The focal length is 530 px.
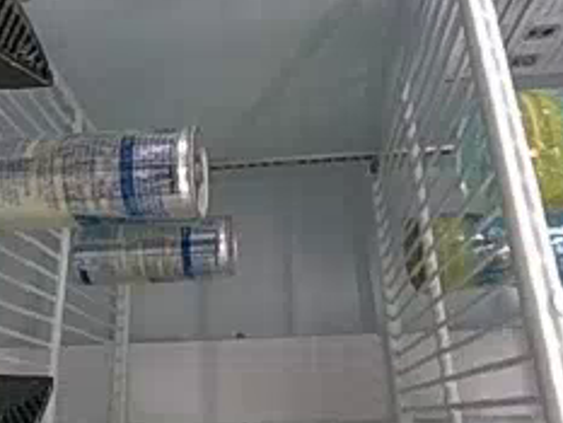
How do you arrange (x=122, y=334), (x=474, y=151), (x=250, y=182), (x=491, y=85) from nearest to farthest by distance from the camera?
(x=491, y=85) < (x=474, y=151) < (x=122, y=334) < (x=250, y=182)

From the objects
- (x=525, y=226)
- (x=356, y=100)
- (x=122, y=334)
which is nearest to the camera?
(x=525, y=226)

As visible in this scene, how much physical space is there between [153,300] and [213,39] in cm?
30.6

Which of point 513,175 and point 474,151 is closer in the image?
point 513,175

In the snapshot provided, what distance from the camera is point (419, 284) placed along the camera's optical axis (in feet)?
1.385

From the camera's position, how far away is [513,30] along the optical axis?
1.350 feet

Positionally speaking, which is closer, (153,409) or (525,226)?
(525,226)

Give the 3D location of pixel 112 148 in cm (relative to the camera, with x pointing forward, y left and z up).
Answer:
(27.0, 8.9, 3.3)

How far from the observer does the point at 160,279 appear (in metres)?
0.417

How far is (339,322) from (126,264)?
25.6 centimetres

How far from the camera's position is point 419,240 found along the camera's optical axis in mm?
397

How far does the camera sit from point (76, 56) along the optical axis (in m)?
0.400

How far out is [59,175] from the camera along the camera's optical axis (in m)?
0.268

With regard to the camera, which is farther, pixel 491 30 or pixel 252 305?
pixel 252 305

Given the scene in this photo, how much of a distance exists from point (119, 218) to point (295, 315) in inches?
12.89

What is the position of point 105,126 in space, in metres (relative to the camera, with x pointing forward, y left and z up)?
(0.500, 0.172, 0.082)

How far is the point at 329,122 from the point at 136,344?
305 mm

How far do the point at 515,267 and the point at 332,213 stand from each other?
1.290ft

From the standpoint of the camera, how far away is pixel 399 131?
45.6 cm

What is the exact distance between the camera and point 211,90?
1.503 feet

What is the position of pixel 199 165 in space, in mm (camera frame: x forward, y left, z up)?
(284, 45, 25)

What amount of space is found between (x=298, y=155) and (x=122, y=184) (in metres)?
0.332

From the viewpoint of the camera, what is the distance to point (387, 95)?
0.480 metres
